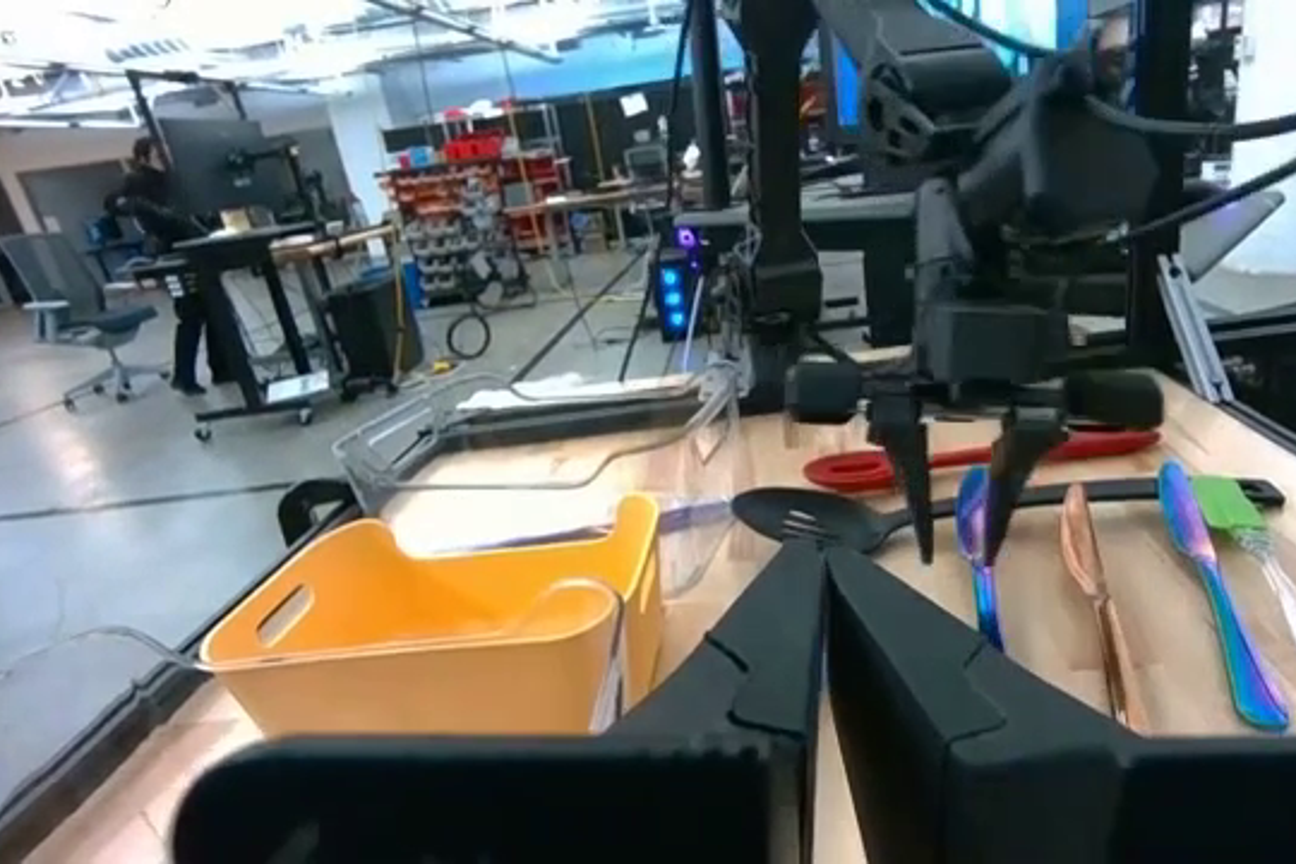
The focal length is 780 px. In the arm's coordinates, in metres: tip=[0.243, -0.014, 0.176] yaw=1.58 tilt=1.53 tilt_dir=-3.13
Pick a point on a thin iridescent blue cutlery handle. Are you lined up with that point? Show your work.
Thin iridescent blue cutlery handle: at (1256, 694)
Going straight down, the gripper lands: below the image
Gap right in the image ≈ 0.183 m
Gap up in the image ≈ 0.171 m
Image right, in the arm's axes = (cos(yaw), sin(yaw)) = (cos(1.58), sin(1.58)) = (-0.009, 1.000)
Image up, in the arm's axes = (-sin(yaw), cos(yaw)) = (-1.000, -0.009)
Move = gap right × image right + gap up × image up = 0.183 × (-0.009, 1.000) + 0.171 × (-1.000, -0.009) = (-0.173, 0.181) m
New position = tip + move = (0.243, -0.014) + (-0.173, 0.181) = (0.070, 0.167) m
Distance to move = √((-0.173)² + 0.181²) = 0.250 m
Lined up (within 0.02 m)? 0.250 ≥ 0.02, so no
